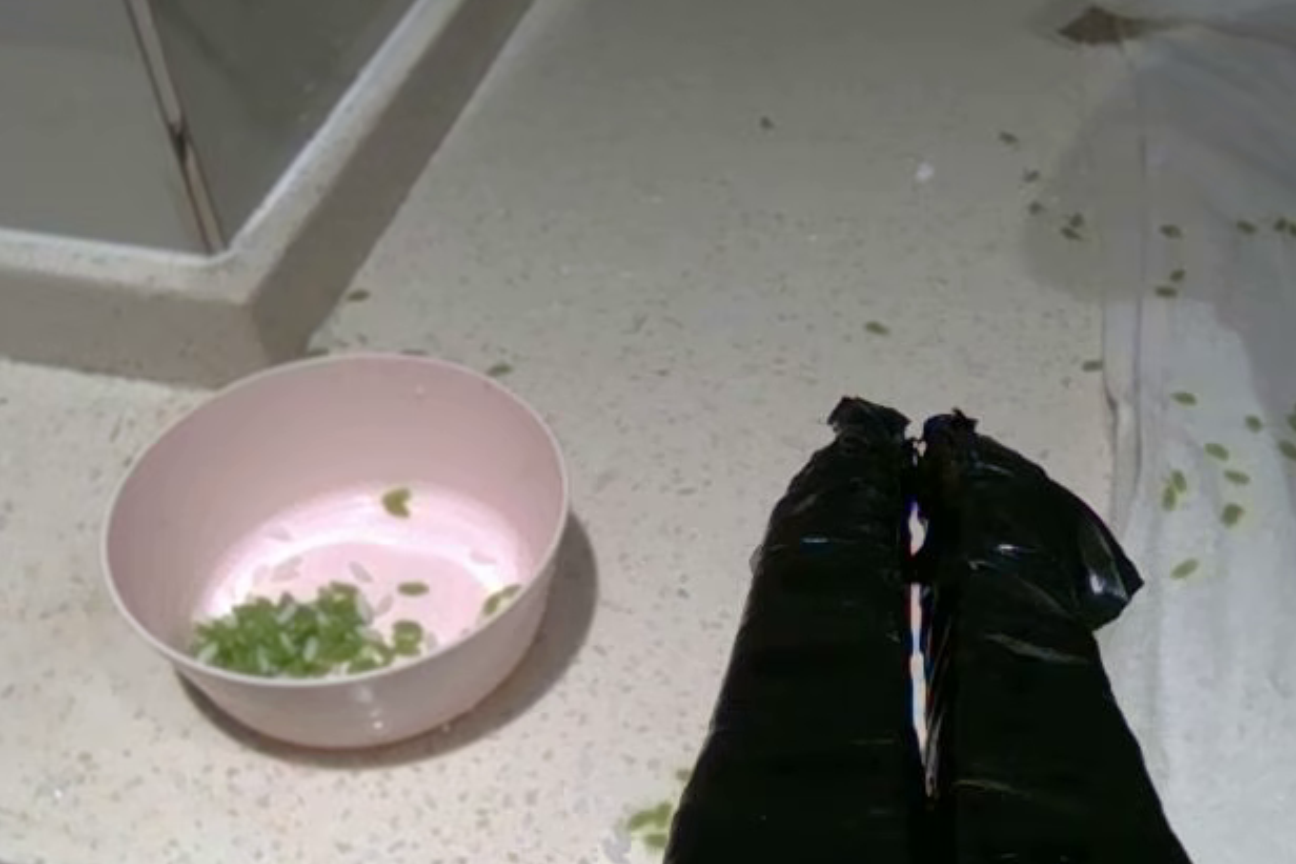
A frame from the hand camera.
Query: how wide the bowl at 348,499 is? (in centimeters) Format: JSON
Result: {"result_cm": 11.8}
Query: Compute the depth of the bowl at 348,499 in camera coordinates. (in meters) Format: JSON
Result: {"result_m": 0.414}
